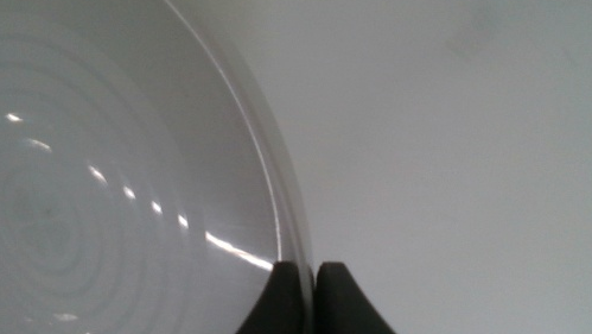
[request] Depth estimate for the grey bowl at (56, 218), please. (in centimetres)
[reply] It's about 15.6 centimetres away.
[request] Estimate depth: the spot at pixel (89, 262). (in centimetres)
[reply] Close to 15.8 centimetres.
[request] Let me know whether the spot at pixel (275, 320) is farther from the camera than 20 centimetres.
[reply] no
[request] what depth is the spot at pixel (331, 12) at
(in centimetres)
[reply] It's about 16.6 centimetres away.
